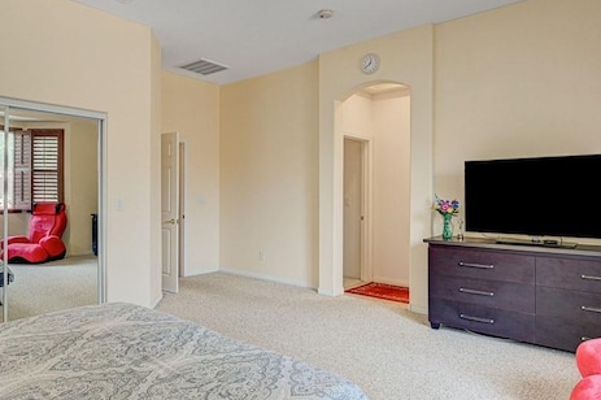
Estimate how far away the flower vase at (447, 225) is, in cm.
405.5
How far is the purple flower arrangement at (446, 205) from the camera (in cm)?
405.9
